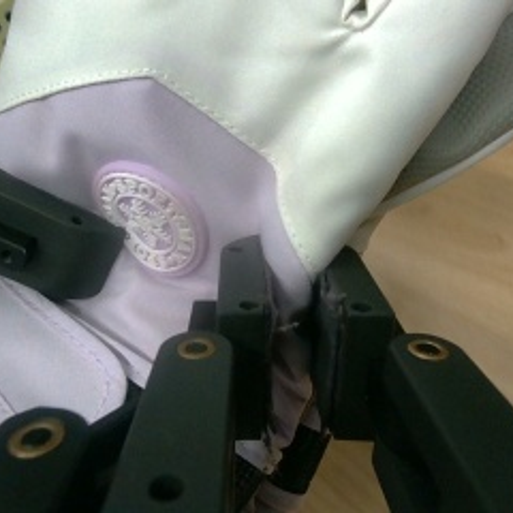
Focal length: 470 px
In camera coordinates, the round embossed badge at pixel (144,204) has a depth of 10.0 centimeters.
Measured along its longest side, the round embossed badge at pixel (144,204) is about 2.8 centimeters.
